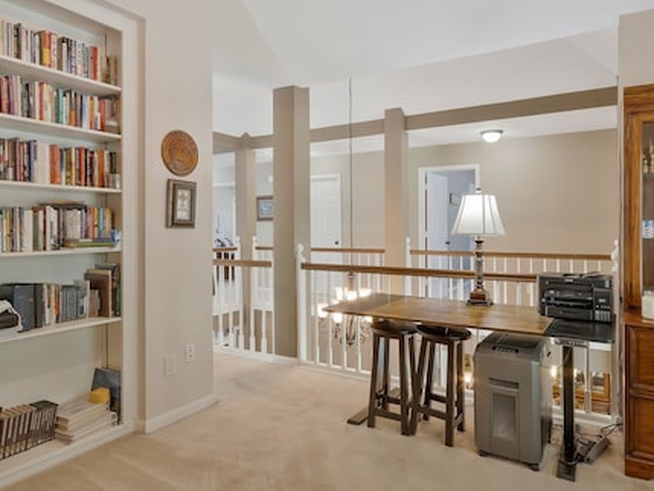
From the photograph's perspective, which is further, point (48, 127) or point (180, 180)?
point (180, 180)

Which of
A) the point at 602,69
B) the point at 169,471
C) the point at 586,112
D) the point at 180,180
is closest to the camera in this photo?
the point at 169,471

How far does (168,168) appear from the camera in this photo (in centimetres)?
301

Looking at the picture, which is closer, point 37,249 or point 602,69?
point 37,249

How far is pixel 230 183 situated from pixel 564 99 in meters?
6.92

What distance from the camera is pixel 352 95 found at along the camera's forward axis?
570 centimetres

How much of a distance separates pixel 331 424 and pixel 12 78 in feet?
8.41

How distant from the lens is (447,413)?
8.90 feet

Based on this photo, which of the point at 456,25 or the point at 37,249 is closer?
the point at 37,249

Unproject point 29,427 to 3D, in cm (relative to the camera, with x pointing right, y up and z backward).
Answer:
(-153, -94, -262)

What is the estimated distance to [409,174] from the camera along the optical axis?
782cm

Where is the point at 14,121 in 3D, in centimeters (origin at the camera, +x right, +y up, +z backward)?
(-153, 62, -243)

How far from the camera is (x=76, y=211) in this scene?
2687mm

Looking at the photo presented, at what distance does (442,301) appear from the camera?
3.12 meters

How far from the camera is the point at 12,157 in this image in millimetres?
2432

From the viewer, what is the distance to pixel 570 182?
645cm

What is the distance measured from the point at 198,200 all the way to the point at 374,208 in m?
5.20

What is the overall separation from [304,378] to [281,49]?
2.67 m

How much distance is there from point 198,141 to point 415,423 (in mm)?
2247

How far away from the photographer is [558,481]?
2.33 meters

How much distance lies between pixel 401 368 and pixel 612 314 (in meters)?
1.20

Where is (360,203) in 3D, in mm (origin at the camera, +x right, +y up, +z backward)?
(589, 730, -8255)

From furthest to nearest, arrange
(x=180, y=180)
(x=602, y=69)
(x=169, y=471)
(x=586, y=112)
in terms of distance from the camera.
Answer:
(x=586, y=112) → (x=602, y=69) → (x=180, y=180) → (x=169, y=471)
